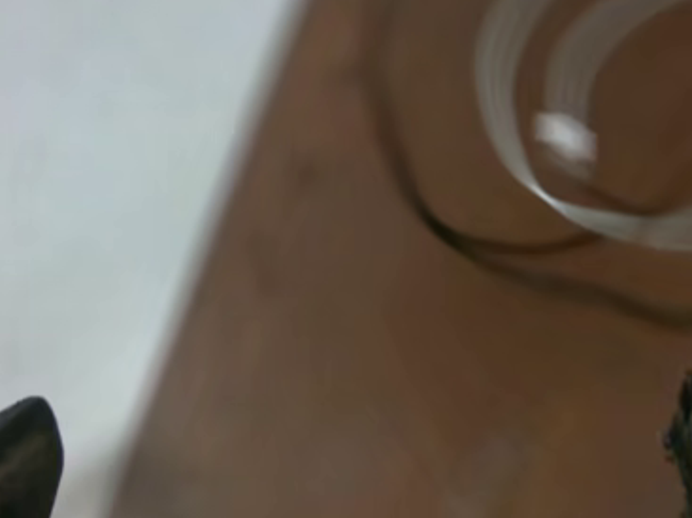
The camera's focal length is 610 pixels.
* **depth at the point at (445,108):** 13.7 inches
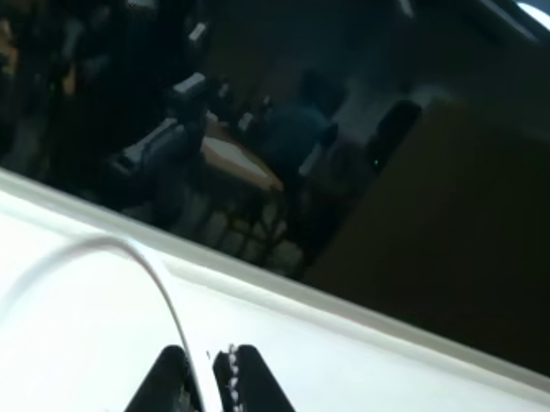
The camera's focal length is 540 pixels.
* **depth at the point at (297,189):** 27.3 inches
